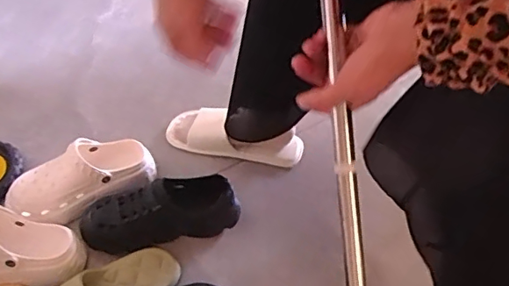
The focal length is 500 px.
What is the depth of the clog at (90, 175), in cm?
86.3
